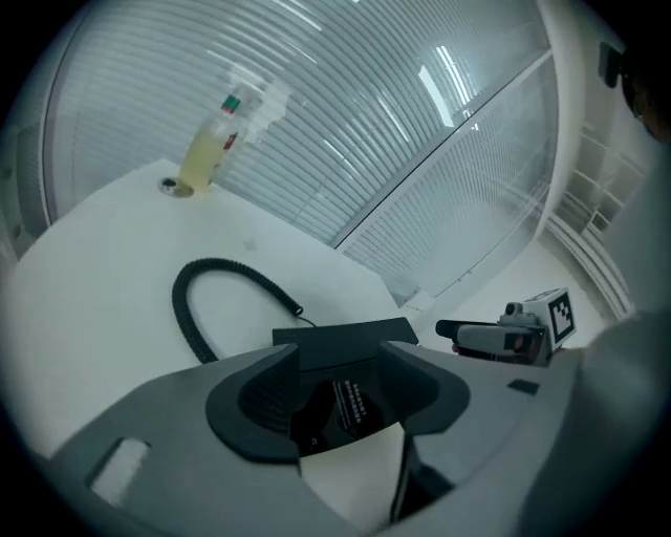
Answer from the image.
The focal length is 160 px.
Point (435, 312) appears at a camera distance of 53.0 inches.
Point (389, 243) appears at a camera distance of 24.2 inches.
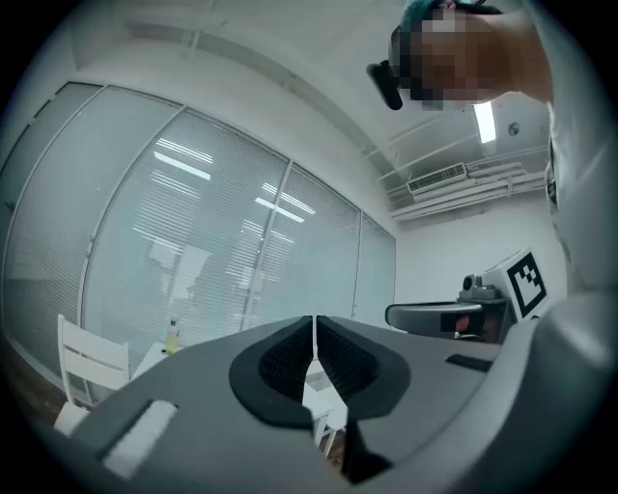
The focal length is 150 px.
Point (401, 254) appears at a camera distance of 91.7 inches.
Point (345, 311) appears at a camera distance of 55.6 inches.
